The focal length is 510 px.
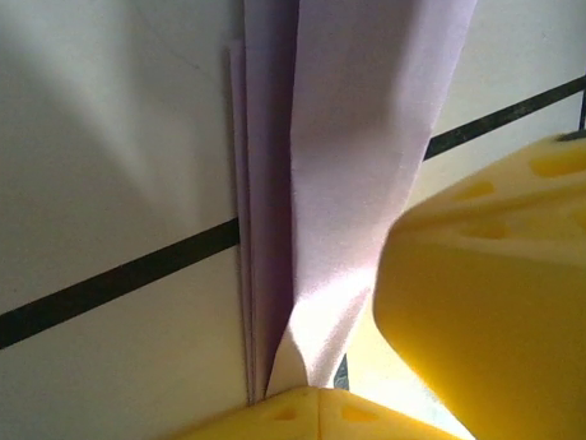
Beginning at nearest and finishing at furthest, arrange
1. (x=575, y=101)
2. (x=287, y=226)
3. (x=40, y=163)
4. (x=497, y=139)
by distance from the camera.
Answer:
(x=40, y=163) < (x=287, y=226) < (x=497, y=139) < (x=575, y=101)

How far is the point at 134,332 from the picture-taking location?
0.067 metres

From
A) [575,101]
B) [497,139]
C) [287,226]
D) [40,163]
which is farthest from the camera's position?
[575,101]

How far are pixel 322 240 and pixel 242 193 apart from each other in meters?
0.018

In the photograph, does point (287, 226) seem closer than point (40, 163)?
No

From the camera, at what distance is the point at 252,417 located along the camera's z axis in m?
0.078

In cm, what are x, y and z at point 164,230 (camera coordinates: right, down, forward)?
(-1.7, 0.1, 6.6)

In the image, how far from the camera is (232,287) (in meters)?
0.075

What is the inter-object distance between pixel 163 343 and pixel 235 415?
19 millimetres

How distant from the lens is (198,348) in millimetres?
74

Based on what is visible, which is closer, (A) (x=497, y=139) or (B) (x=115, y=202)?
(B) (x=115, y=202)

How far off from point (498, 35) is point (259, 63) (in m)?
0.062

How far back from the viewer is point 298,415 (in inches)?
3.10

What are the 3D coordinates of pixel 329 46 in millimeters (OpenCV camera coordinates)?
(5, -25, 74)

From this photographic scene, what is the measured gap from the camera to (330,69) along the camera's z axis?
76 mm

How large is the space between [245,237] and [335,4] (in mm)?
36

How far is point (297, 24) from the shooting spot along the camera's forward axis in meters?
0.069

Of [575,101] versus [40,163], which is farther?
[575,101]

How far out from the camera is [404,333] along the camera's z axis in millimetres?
68

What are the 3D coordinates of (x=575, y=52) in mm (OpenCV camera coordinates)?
(73, -43, 128)

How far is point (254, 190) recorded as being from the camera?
2.86 inches

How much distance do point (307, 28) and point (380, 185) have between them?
32mm
